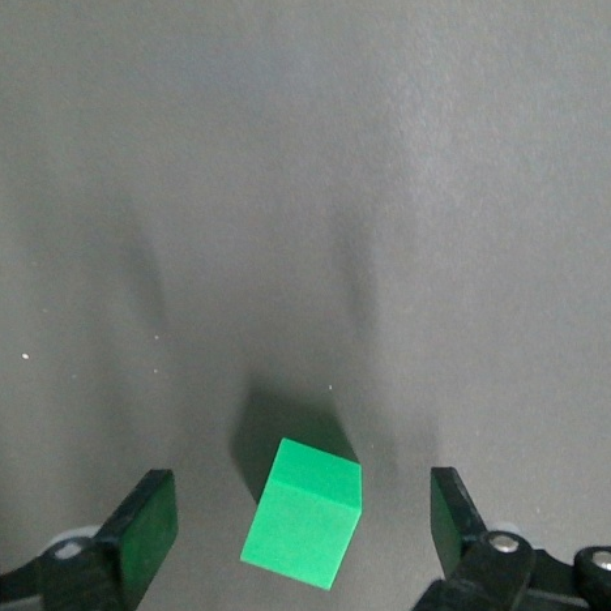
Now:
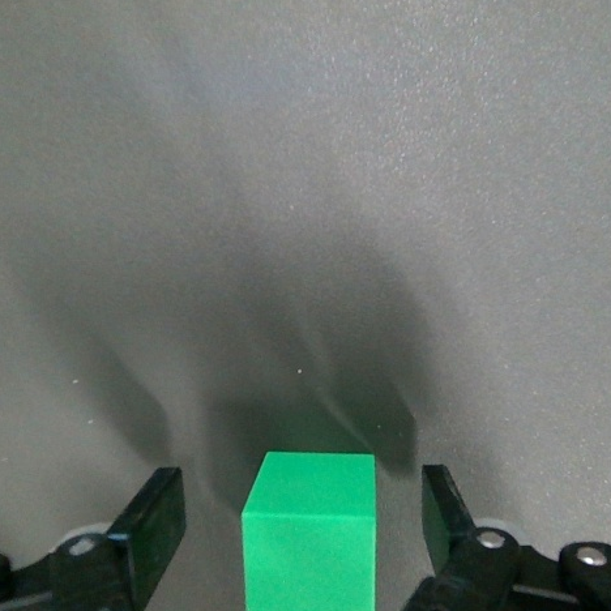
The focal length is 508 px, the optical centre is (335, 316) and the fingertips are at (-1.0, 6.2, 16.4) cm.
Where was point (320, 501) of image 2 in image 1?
[323, 488]
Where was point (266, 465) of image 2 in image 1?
[282, 449]
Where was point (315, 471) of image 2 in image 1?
[322, 465]
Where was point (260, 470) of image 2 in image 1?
[277, 452]
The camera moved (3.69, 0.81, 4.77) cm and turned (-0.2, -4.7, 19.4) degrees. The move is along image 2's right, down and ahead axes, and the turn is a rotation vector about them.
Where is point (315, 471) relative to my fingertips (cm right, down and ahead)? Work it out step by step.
Match in image 1: (322, 465)
Lens distortion: small
Without the rotation = (322, 465) rotated by (0.2, 4.7, -19.4) degrees = (413, 453)
Shift in x = 413 - 315 = 98 px
Pixels from centre = 413 - 335 = 78 px
Depth = (focal length * move right - pixels from centre * move ahead) / shift = (508 * 3.69 - 78 * 4.77) / 98 = (1874.52 - 372.06) / 98 = 1502.46 / 98 = 15.3 cm
Right of the camera = (x - centre x) * depth / focal length = (315 - 335) * 15.3 / 508 = -0.6 cm
Down from the camera = (y - centre y) * depth / focal length = (471 - 316) * 15.3 / 508 = 4.7 cm
From the fingertips = (right, down, depth) - fingertips = (-0.6, 4.7, 15.3) - (-1.0, 6.2, 16.4) = (0.4, -1.5, -1.1) cm
Would the fingertips close on that exact spot? maybe
